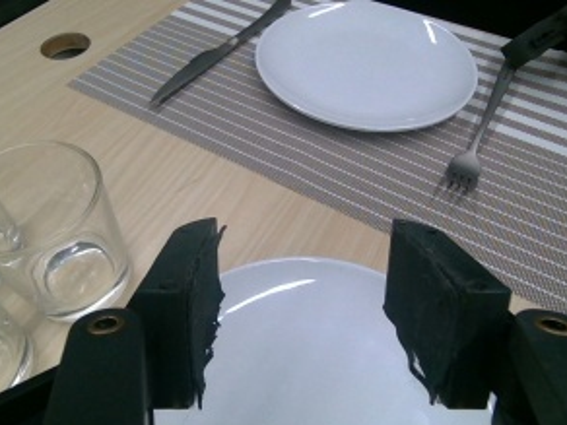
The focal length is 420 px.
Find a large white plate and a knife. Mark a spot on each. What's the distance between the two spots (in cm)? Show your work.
Large white plate: pixel (360, 63), depth ≈ 40.4 cm
Knife: pixel (202, 63), depth ≈ 40.5 cm
Gap in the image plane ≈ 15.1 cm
Depth gap = 40.5 - 40.4 = 0.1 cm
Distance = sqrt(gap in the image plane^2 + depth gap^2) = sqrt(15.1^2 + 0.1^2) = 15.1 cm
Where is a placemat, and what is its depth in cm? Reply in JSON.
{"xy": [529, 222], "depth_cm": 30.4}
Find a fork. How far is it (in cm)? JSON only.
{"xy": [463, 171], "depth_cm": 32.9}
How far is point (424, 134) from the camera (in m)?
0.355
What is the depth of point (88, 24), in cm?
45.3
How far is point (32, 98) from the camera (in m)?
0.379
